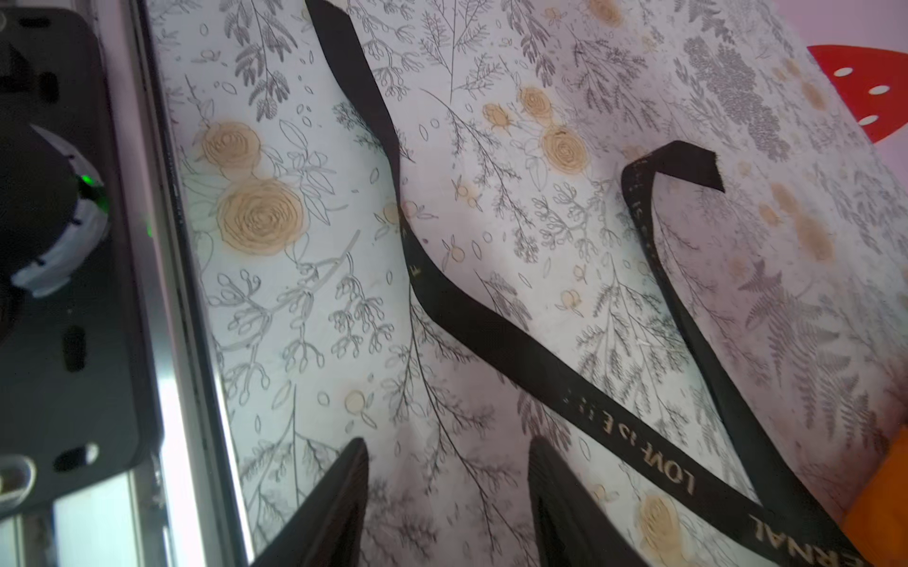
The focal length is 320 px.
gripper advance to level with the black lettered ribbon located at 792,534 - 0.037 m.
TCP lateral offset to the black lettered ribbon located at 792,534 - Right 0.199 m.
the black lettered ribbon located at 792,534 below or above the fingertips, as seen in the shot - Below.
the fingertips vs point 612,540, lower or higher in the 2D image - Higher.
